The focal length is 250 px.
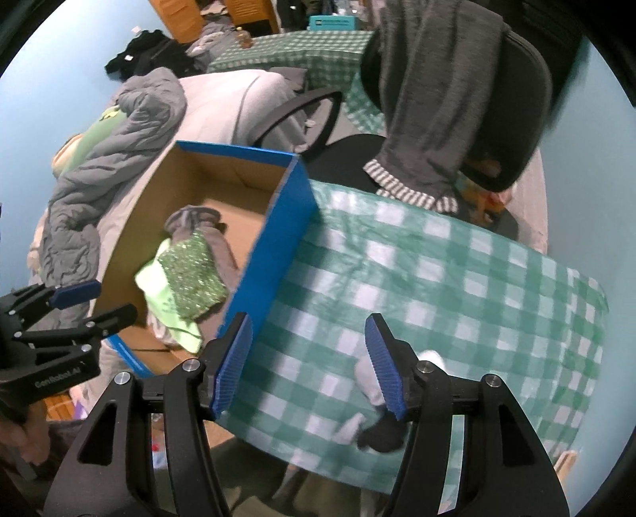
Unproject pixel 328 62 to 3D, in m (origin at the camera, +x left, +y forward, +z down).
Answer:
(-0.113, 1.056, -1.099)

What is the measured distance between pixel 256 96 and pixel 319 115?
560 mm

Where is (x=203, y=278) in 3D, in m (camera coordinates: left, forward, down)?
(0.134, 0.294, 0.026)

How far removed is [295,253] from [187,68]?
6.393 ft

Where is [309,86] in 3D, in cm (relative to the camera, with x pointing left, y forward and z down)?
(-1.1, 123.5, -104.3)

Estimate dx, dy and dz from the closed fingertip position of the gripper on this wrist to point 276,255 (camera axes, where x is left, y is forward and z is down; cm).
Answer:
(3.6, 14.6, -3.9)

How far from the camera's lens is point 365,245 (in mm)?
310

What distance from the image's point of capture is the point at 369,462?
8.76 inches

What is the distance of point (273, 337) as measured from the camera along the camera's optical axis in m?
0.301

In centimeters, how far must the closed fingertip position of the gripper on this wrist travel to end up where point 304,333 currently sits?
17.5

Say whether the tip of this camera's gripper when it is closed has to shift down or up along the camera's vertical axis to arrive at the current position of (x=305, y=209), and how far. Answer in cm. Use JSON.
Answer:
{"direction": "up", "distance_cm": 9.8}

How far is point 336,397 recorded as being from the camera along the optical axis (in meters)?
0.261

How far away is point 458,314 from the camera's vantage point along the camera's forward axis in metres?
0.258

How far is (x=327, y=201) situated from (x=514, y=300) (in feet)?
0.999

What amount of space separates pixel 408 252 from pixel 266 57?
153.5 cm

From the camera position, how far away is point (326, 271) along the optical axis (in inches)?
12.27

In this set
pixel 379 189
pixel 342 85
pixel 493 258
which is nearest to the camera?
pixel 493 258

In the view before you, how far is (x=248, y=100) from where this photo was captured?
86.5 centimetres

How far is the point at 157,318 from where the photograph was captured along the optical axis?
292mm

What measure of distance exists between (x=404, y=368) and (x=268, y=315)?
0.823 feet

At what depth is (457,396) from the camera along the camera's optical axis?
64 mm

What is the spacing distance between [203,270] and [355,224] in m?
0.208

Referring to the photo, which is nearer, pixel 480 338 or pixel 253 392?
pixel 480 338

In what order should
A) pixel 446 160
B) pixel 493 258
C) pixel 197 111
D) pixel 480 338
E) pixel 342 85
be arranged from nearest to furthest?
pixel 480 338 < pixel 493 258 < pixel 446 160 < pixel 197 111 < pixel 342 85

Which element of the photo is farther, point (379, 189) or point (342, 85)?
point (342, 85)

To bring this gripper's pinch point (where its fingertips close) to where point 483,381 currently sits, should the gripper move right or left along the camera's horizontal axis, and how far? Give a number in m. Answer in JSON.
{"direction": "right", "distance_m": 0.063}
